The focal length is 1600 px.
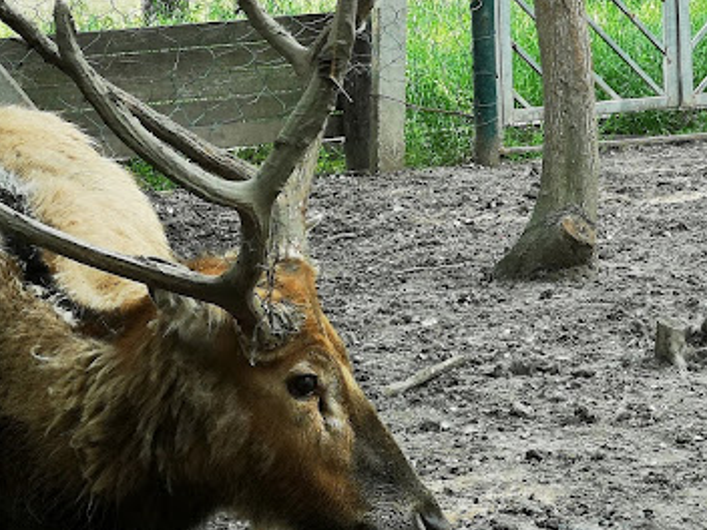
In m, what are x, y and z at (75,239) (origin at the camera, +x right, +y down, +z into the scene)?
(-0.55, -0.05, 3.16)

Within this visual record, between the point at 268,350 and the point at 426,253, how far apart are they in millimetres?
4357

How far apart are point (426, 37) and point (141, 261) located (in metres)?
7.77

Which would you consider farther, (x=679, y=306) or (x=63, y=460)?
(x=679, y=306)

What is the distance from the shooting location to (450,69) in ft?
33.1

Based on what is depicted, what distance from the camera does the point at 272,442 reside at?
10.7 feet

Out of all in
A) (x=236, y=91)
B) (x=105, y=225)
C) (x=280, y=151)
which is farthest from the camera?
(x=236, y=91)

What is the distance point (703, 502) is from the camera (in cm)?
480

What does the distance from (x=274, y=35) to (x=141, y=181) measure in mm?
5082

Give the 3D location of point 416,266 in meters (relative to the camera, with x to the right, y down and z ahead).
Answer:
(0.29, 0.00, 7.39)

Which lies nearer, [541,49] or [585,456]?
[585,456]

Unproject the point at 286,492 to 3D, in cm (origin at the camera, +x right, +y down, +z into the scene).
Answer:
(-14, 47, 329)

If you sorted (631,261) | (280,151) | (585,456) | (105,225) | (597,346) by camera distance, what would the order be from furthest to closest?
(631,261)
(597,346)
(585,456)
(105,225)
(280,151)

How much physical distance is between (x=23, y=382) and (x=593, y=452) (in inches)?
91.8

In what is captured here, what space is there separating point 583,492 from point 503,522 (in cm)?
33

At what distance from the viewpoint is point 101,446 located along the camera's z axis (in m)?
3.31

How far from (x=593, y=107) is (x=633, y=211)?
131 cm

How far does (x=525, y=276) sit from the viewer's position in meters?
6.98

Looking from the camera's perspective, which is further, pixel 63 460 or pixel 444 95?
pixel 444 95

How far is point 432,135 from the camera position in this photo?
9.58 metres

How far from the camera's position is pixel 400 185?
8.87m

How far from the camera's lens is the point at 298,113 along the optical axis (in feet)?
9.75

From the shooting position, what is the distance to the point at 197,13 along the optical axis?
36.5ft
